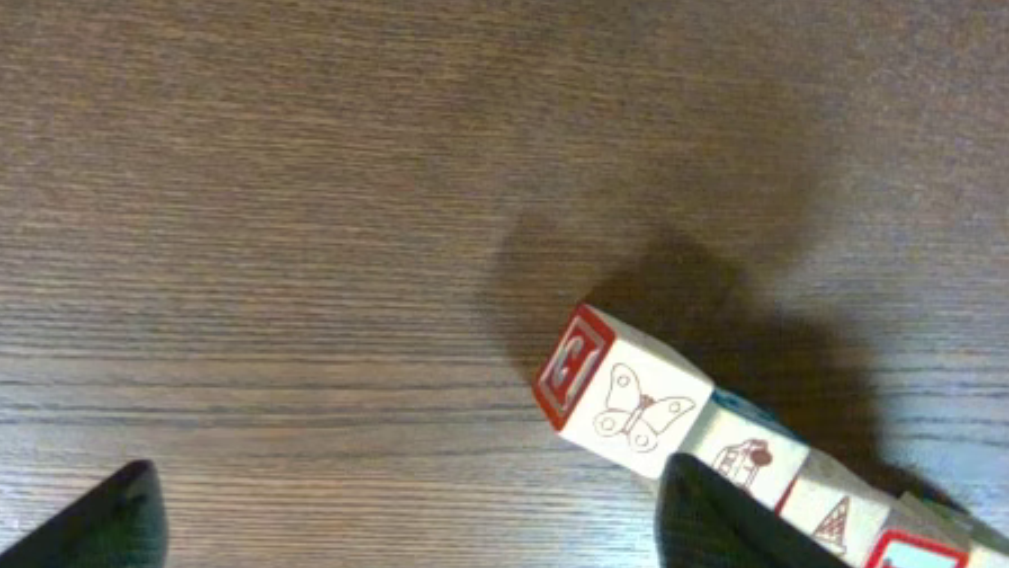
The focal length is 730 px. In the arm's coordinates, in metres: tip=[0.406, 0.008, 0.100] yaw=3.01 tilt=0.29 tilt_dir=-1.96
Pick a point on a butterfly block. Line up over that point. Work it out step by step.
Butterfly block: pixel (622, 393)
Going straight down, the gripper lands at: (382, 292)
Offset right in the image ≈ 0.059 m
Offset up in the image ≈ -0.019 m
Image right, in the arm's axes = (cos(yaw), sin(yaw)) = (cos(3.01), sin(3.01)) = (-0.991, 0.131)
Image up, in the arm's axes = (-sin(yaw), cos(yaw)) = (-0.131, -0.991)
Move = offset right × image right + offset up × image up = 0.059 × (-0.991, 0.131) + (-0.019) × (-0.131, -0.991) = (-0.056, 0.027) m
Goal = tip + move = (0.406, 0.008) + (-0.056, 0.027) = (0.350, 0.035) m
Length of the move = √((-0.056)² + 0.027²) = 0.062 m
Lined up to begin with (within 0.02 m)? 0.062 ≥ 0.02, so no
